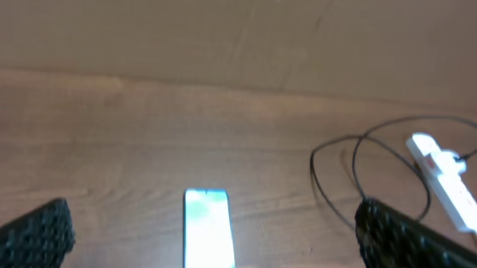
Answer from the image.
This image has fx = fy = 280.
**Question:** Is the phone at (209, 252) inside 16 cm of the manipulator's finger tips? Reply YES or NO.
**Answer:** NO

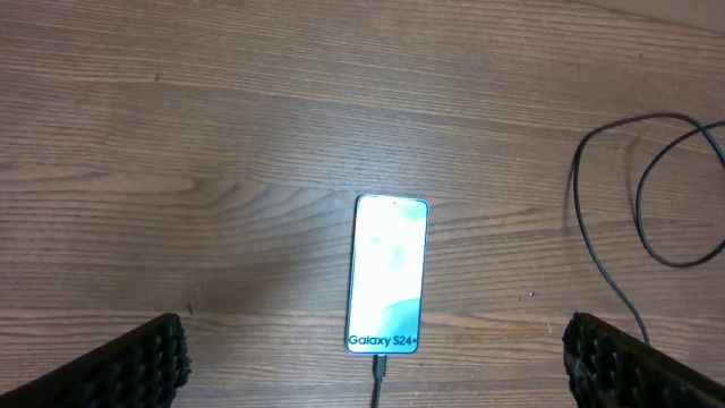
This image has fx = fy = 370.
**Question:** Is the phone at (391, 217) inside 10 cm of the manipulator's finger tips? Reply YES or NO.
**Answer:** NO

